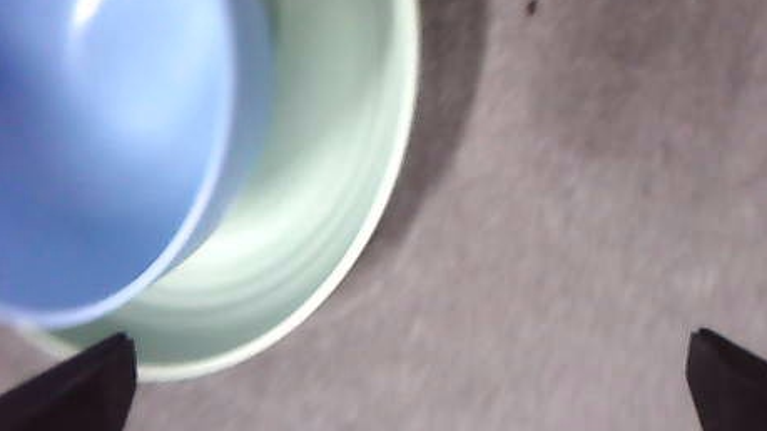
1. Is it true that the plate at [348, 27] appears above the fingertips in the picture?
Yes.
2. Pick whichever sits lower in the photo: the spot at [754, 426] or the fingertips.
The spot at [754, 426].
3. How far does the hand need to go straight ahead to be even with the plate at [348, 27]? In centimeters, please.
12.8 cm.
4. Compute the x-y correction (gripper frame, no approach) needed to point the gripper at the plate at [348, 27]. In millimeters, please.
Left: 20 mm / up: 31 mm.
